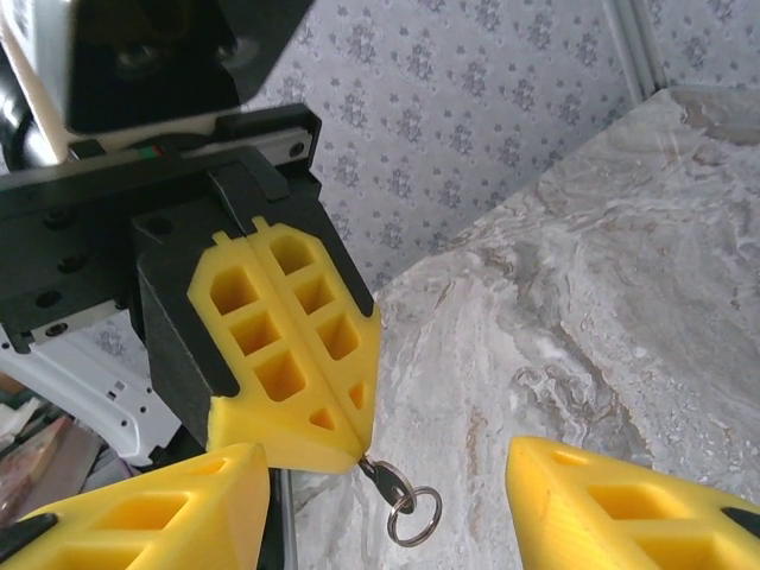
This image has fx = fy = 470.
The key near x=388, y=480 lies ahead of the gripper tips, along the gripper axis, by 0.015 m.
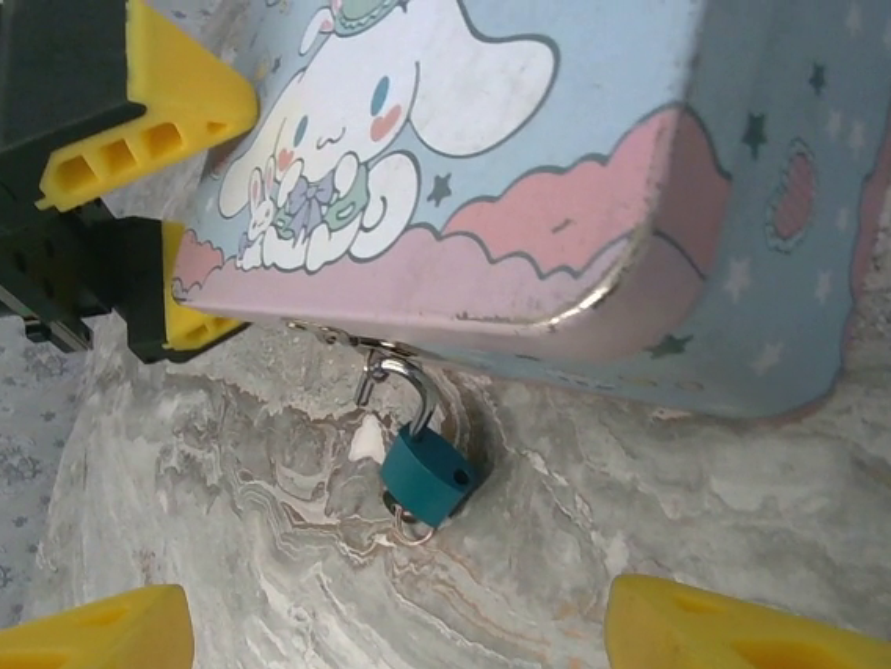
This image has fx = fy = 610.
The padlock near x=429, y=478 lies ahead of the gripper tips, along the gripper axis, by 0.065 m.
